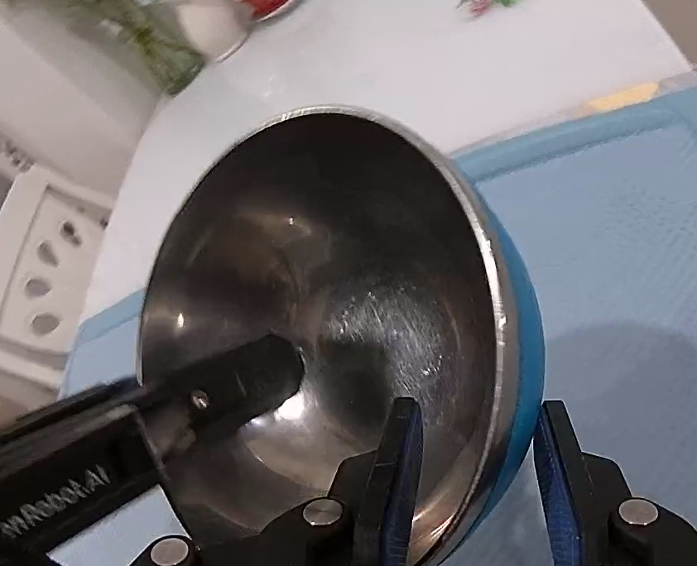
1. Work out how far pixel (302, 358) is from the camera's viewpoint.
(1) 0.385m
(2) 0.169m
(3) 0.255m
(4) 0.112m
(2)
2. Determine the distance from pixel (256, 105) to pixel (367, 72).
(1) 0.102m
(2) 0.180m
(2)
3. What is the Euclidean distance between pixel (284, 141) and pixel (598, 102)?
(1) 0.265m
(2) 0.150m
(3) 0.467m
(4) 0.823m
(1)
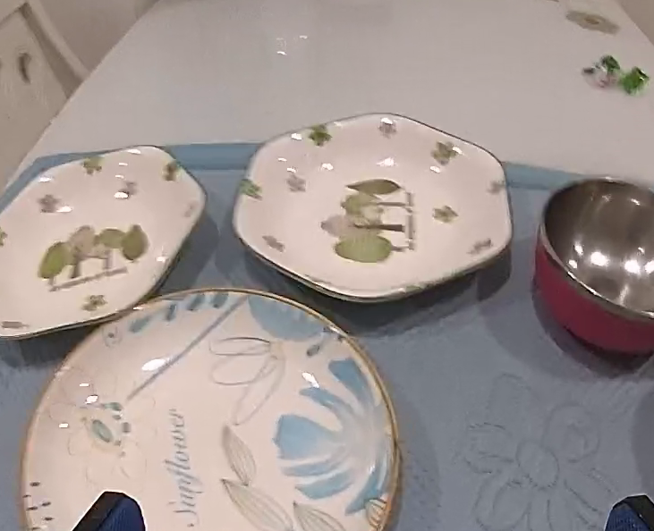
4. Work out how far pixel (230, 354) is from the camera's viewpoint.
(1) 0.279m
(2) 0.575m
(1)
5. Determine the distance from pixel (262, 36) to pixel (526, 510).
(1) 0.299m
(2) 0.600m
(2)
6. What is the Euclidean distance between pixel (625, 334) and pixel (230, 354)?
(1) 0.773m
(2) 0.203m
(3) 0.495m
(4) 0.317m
(2)
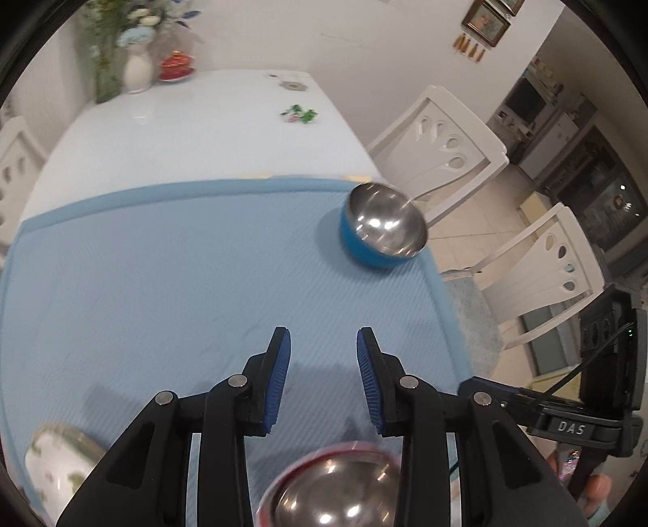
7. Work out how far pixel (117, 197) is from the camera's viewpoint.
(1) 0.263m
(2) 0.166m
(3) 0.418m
(1)
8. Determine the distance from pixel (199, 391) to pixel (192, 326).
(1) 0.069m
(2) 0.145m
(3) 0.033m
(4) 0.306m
(1)
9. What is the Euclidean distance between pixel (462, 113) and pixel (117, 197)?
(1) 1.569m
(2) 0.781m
(2)
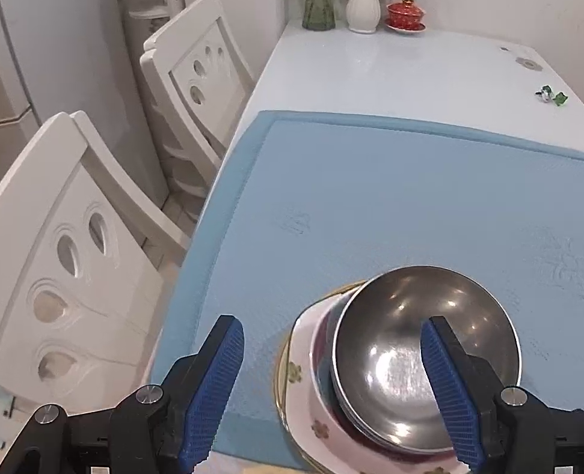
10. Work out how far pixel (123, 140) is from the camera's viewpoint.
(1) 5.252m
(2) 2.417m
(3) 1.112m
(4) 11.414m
(3)
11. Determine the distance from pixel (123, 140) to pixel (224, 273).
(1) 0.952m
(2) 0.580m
(1)
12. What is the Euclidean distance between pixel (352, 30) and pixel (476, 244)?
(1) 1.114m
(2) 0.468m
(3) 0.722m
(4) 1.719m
(3)
